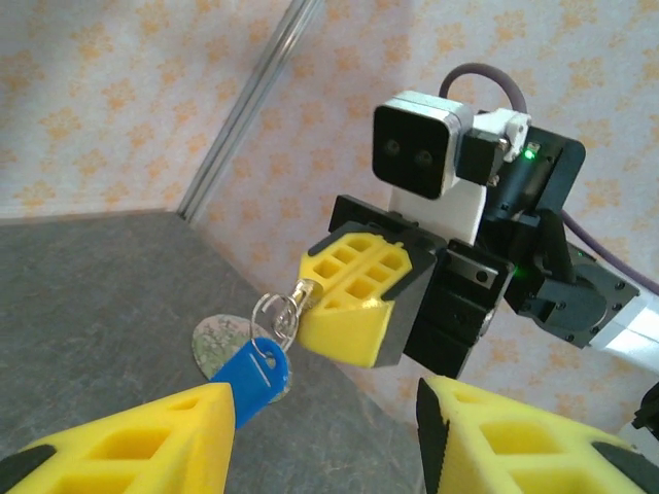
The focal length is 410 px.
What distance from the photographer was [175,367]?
55.6 cm

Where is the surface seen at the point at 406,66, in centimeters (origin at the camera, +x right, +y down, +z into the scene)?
(14.8, -32.9, 73.0)

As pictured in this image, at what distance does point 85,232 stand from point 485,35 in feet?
2.443

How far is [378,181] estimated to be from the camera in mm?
781

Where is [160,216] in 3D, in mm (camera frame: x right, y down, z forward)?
(-343, -65, 842)

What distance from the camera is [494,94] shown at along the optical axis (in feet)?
2.237

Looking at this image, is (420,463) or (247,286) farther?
(247,286)

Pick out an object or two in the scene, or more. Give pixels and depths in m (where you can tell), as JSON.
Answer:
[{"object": "keyring", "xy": [269, 309]}, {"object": "keys", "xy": [303, 294], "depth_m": 0.168}, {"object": "blue tag", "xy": [251, 375], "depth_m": 0.141}]

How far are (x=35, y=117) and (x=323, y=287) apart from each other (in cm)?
56.2

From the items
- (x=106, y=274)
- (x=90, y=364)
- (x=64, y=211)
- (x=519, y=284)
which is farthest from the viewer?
(x=64, y=211)

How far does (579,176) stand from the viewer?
25.71 inches

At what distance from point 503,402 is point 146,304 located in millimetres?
628

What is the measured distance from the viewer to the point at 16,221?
23.46 inches

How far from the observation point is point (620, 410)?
68.1cm

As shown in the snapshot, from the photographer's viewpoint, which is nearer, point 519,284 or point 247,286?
point 519,284

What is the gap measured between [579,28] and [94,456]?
2.625ft

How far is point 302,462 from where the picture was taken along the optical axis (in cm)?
55.6

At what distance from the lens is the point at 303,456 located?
566 mm
